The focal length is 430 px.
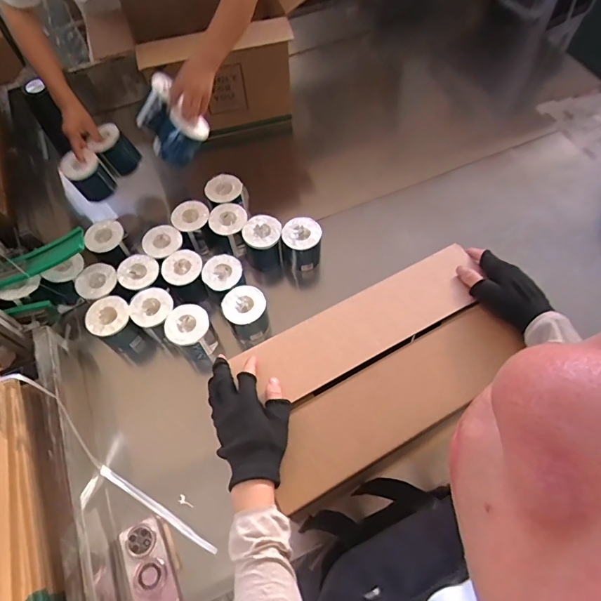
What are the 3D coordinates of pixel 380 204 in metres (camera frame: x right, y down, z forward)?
(0.267, -0.318, 1.422)

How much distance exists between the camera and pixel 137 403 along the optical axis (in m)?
1.219

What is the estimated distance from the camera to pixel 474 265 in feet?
1.969

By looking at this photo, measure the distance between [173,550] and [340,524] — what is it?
0.484 m

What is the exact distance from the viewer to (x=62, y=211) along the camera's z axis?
4.683 ft

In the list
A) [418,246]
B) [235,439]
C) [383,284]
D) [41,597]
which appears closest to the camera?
[235,439]

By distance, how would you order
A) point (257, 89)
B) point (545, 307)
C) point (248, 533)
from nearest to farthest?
point (248, 533) → point (545, 307) → point (257, 89)

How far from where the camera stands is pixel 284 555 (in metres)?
0.427

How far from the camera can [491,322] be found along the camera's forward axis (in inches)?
22.28

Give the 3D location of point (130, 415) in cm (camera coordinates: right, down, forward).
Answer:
(-48.9, 33.2, 123.1)

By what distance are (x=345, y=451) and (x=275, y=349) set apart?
0.151 metres

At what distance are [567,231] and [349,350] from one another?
1.099 m

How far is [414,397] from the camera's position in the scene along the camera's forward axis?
0.536 m

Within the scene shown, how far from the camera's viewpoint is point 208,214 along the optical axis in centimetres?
110.4

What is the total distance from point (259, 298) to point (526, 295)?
59.4cm

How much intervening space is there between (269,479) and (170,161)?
0.875 metres

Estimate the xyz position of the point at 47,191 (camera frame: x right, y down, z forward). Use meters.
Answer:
(-0.803, -0.346, 1.360)

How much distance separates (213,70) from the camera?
975 millimetres

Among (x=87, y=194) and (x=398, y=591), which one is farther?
(x=87, y=194)

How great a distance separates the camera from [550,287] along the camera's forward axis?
1301 millimetres

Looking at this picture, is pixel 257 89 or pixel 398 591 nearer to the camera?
pixel 398 591

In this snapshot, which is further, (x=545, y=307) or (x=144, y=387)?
(x=144, y=387)

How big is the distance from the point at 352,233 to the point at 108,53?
932mm
